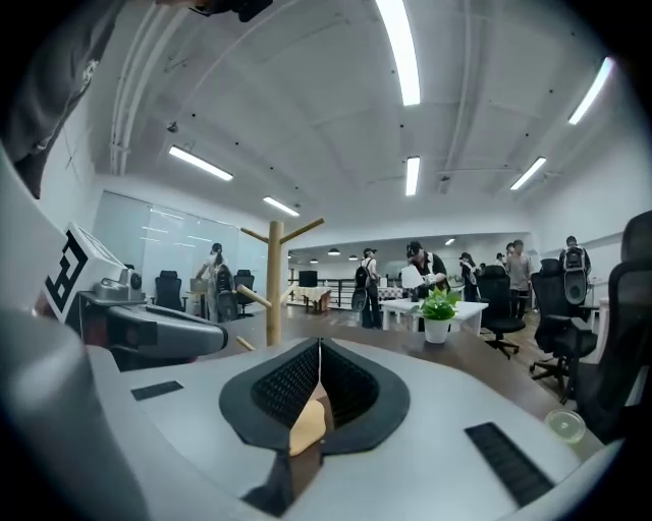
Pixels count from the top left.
[request] Give me the range from the camera to the mug tree at (274,281).
(A) 0.06 meters (B) 0.22 meters (C) 0.09 meters (D) 0.14 meters
[reply] (B)
[request] camera to pixel (344,317) distance pls
(A) 7.09 meters (B) 3.60 meters
[reply] (B)
[request] How far off is pixel (381,224) from whoever took this picture?
(A) 8.08 meters (B) 4.33 meters (C) 28.14 meters (D) 15.08 meters
[reply] (B)
[request] Could you estimate how far pixel (453,262) is from the camera?
(A) 4.44 meters (B) 9.98 meters (C) 6.66 meters (D) 14.97 meters
[reply] (A)
